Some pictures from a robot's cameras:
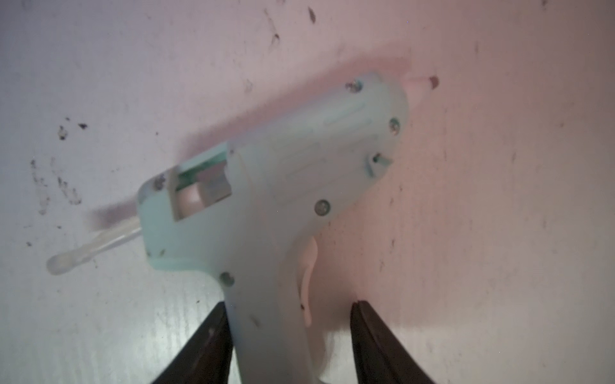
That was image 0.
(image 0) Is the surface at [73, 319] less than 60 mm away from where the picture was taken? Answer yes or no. No
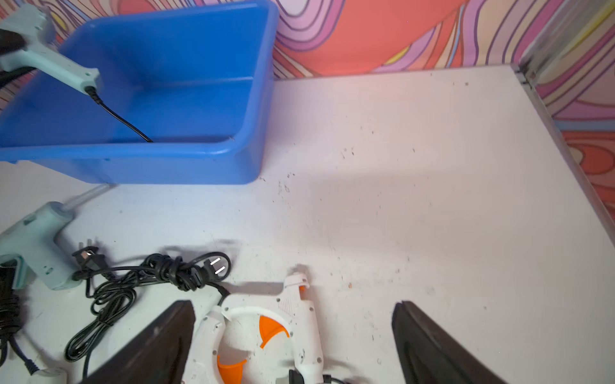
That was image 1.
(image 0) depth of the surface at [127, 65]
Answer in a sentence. It's roughly 89 mm from the lens.
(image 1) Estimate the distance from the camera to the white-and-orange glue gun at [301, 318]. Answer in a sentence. The white-and-orange glue gun at [301, 318] sits about 258 mm away.
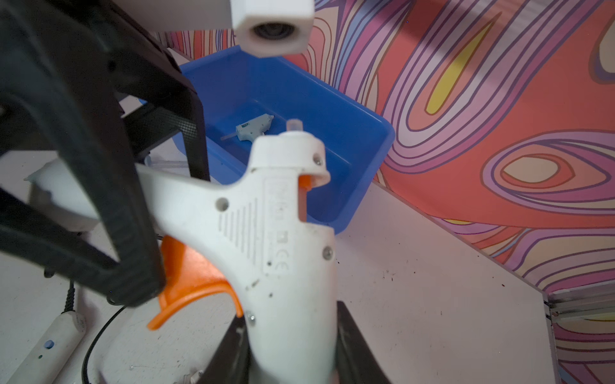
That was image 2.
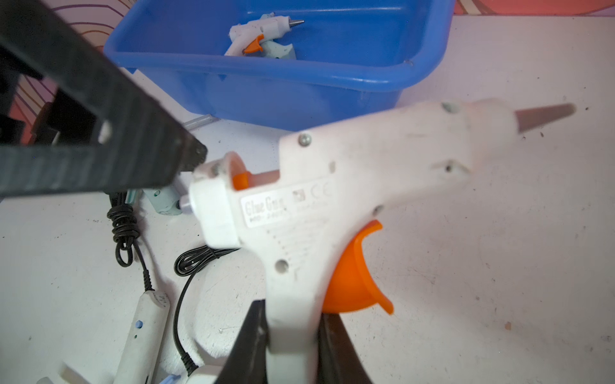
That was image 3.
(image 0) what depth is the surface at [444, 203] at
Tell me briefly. About 99 mm from the camera.
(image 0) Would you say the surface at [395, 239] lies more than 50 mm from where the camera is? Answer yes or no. Yes
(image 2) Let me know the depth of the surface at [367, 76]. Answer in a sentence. I'd estimate 446 mm.
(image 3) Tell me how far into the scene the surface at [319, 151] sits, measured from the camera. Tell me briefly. 71 mm from the camera.
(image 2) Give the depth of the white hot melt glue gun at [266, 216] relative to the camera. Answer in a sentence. The white hot melt glue gun at [266, 216] sits about 81 mm away.
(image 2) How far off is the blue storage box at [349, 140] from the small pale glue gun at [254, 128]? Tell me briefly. approx 225 mm
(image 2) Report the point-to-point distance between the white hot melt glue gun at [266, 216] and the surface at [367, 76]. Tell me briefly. Estimated: 460 mm.
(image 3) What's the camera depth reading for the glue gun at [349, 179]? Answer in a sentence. The glue gun at [349, 179] sits about 70 mm away.
